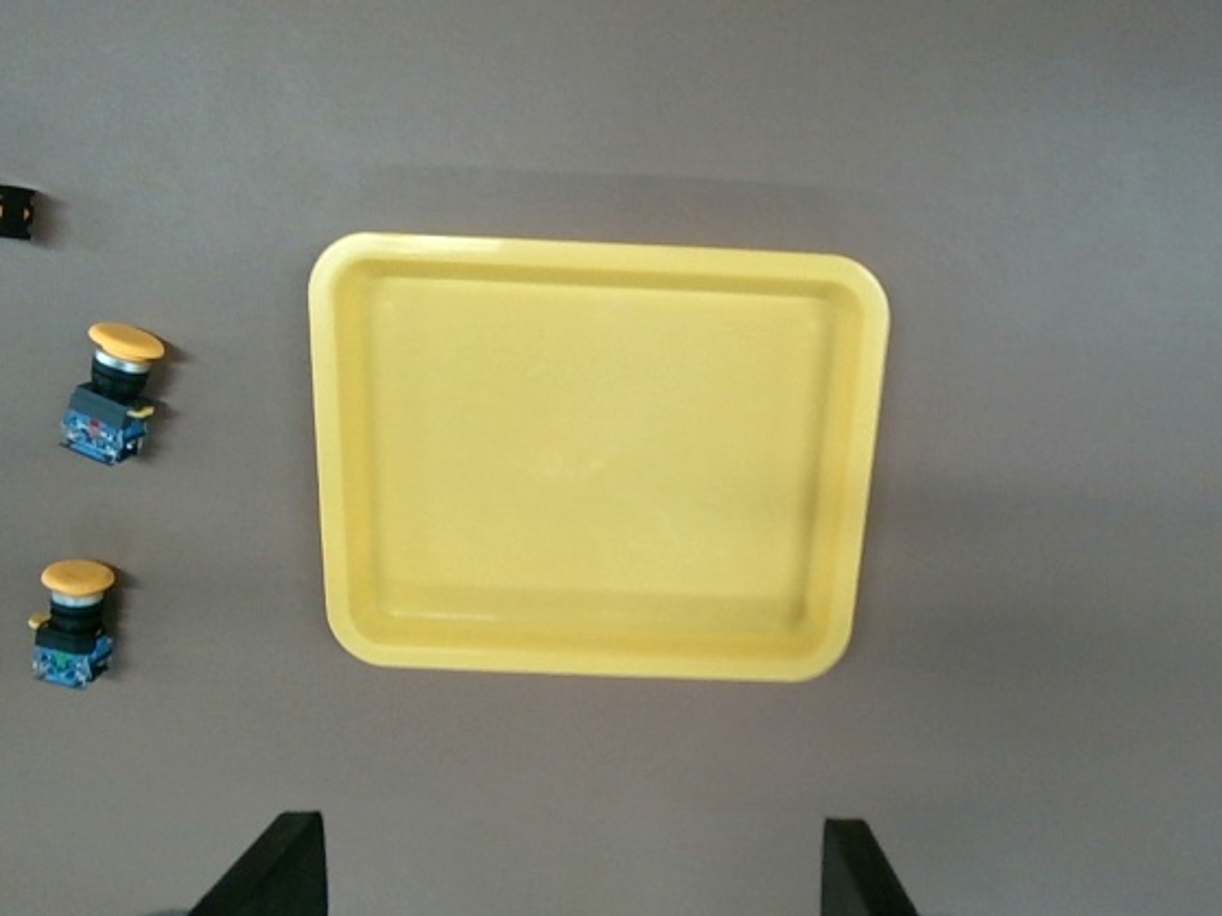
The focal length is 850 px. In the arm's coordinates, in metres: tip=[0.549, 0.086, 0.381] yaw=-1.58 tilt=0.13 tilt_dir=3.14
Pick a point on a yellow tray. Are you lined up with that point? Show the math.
Yellow tray: at (597, 449)
Where the gripper would land: (615, 470)
Offset right in the image ≈ -0.011 m
Offset up in the image ≈ 0.014 m
Image right, in the arm's axes = (cos(yaw), sin(yaw)) = (cos(-1.58), sin(-1.58)) = (-0.009, -1.000)
Image up, in the arm's axes = (-sin(yaw), cos(yaw)) = (1.000, -0.009)
Move = offset right × image right + offset up × image up = -0.011 × (-0.009, -1.000) + 0.014 × (1.000, -0.009) = (0.014, 0.011) m
Goal = tip + move = (0.549, 0.086) + (0.014, 0.011) = (0.563, 0.097) m
Length of the move = √(0.014² + 0.011²) = 0.018 m
Lined up (within 0.02 m)? 0.018 < 0.02, so yes
